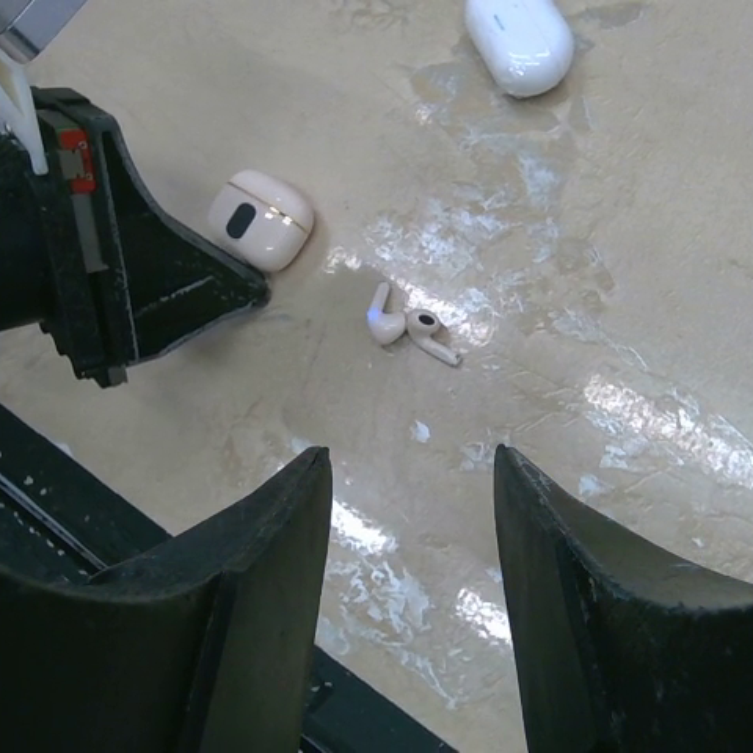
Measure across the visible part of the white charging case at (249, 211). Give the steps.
Actual size ≈ 5.1 cm
Edges: (220, 192), (302, 247)
Size in the image = √((302 − 220)² + (247 − 192)²) = 99 px
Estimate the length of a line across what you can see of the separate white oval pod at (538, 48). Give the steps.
Actual size ≈ 4.5 cm
Edges: (477, 48), (573, 48)
Size in the image = 573 − 477 = 96 px
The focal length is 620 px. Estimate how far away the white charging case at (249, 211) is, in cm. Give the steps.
Distance = focal length × actual size ÷ size in the image = 620 × 5.1 ÷ 99 = 31.9 cm
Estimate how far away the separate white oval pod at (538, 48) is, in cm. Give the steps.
Distance = focal length × actual size ÷ size in the image = 620 × 4.5 ÷ 96 = 29.1 cm
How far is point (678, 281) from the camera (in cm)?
26.5
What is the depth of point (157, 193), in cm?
35.1
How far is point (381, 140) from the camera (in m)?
0.318
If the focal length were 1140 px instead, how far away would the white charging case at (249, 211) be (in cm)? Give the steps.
Distance = focal length × actual size ÷ size in the image = 1140 × 5.1 ÷ 99 = 58.7 cm
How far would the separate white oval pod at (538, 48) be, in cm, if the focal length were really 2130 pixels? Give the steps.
Distance = focal length × actual size ÷ size in the image = 2130 × 4.5 ÷ 96 = 99.8 cm
